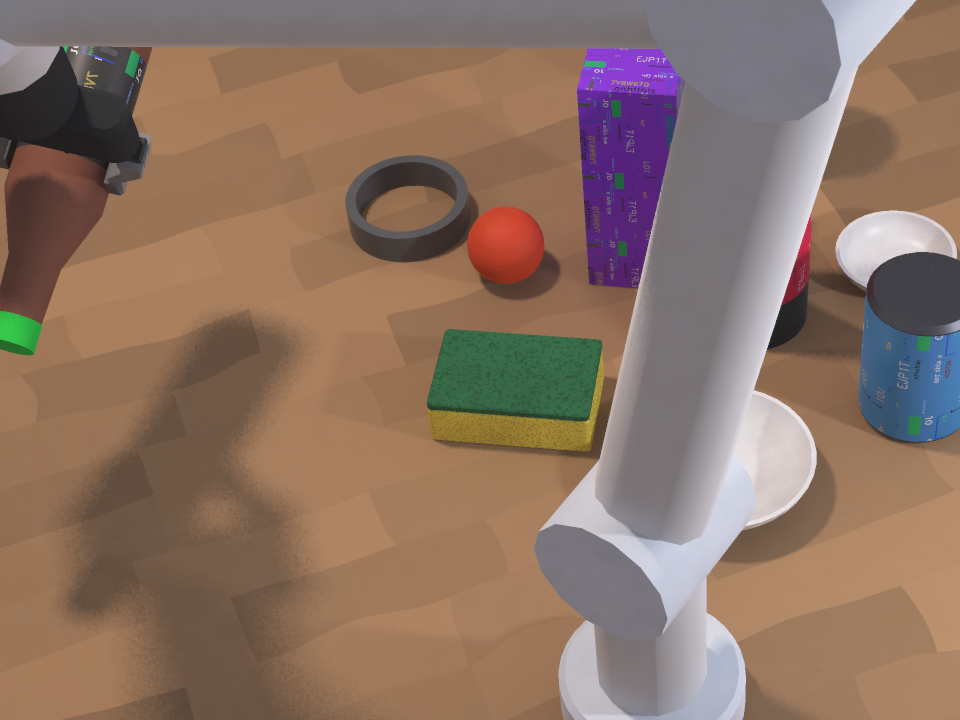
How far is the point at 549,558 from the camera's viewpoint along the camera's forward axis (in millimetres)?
1066

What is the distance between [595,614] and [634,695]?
0.288 feet

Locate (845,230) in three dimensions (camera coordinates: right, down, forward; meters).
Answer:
(0.261, -0.092, 1.429)

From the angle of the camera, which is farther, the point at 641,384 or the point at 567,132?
the point at 567,132

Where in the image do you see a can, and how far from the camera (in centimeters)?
[912, 348], 125.0 centimeters

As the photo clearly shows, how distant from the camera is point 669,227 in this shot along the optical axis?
2.804ft

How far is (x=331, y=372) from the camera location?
1.406m

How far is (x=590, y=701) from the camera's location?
116.2 cm

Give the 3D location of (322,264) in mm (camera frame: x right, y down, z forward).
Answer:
(-116, -71, 1481)

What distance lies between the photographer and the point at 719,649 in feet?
3.867

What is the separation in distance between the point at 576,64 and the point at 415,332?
0.315 m

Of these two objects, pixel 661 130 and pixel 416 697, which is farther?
pixel 661 130

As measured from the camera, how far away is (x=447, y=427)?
134.1 centimetres

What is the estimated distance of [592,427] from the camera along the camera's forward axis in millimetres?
1334

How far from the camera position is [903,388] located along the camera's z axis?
4.196 feet

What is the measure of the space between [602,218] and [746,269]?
1.796 ft

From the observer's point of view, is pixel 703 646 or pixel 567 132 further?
pixel 567 132

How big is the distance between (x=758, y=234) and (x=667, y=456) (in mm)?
169
